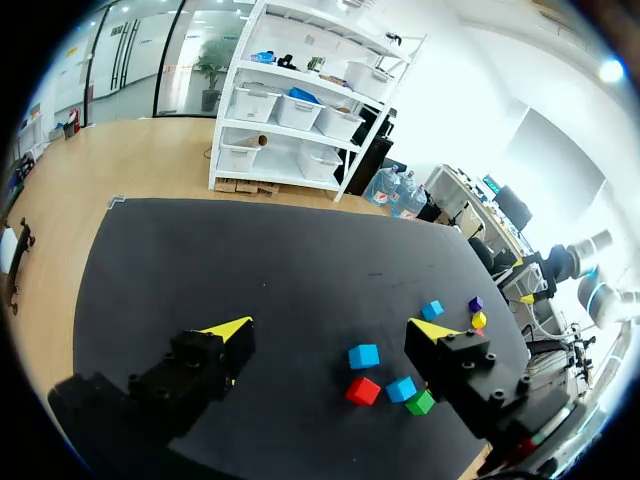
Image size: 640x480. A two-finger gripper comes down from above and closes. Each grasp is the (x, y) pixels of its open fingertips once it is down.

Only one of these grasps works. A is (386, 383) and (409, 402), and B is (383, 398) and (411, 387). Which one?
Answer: B

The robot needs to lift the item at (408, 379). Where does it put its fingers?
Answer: [[389, 378], [398, 406]]

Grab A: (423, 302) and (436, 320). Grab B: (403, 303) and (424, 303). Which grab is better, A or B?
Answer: A

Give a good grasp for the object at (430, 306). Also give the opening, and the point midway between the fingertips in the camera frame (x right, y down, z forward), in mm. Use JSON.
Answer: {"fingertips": [[416, 302], [441, 321]], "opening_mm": 78, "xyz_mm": [209, 141, 389]}

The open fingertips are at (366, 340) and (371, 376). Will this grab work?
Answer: Yes

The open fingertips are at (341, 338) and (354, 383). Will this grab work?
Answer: No

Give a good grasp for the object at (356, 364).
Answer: [[354, 341], [362, 377]]

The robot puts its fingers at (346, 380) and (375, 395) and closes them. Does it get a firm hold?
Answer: Yes

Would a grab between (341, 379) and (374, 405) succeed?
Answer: Yes

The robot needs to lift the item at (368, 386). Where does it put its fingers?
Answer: [[339, 380], [377, 402]]

